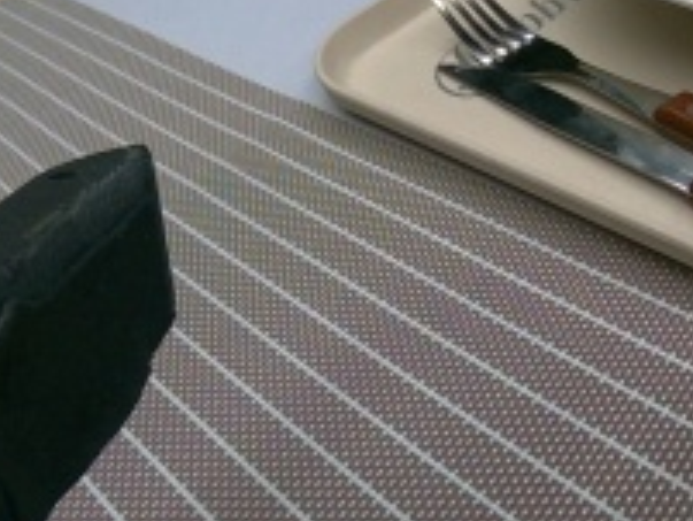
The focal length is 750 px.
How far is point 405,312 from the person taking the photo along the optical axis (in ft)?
0.623

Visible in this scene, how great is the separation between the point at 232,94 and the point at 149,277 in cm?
20.6

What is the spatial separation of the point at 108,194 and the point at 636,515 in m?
0.111

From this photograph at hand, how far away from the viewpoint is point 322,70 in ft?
0.853

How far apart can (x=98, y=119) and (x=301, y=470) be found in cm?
18.4

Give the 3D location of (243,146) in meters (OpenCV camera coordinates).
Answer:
(-0.034, -0.039, 0.260)

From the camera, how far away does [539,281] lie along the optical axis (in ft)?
0.607

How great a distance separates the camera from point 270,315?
20.1 cm

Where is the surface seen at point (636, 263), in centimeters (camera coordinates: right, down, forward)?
(7.3, 0.1, 18.0)

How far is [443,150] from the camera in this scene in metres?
0.224

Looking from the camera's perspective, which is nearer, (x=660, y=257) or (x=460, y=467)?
(x=460, y=467)

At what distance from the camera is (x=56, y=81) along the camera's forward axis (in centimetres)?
32.7

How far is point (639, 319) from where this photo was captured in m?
0.169

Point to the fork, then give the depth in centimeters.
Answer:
[505, 39], 26.1 centimeters

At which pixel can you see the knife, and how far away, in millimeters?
(660, 150), 198 millimeters

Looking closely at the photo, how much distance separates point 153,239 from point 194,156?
0.176 meters

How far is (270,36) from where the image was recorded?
312 mm

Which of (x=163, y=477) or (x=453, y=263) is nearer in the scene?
(x=163, y=477)

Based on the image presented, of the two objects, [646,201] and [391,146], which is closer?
[646,201]
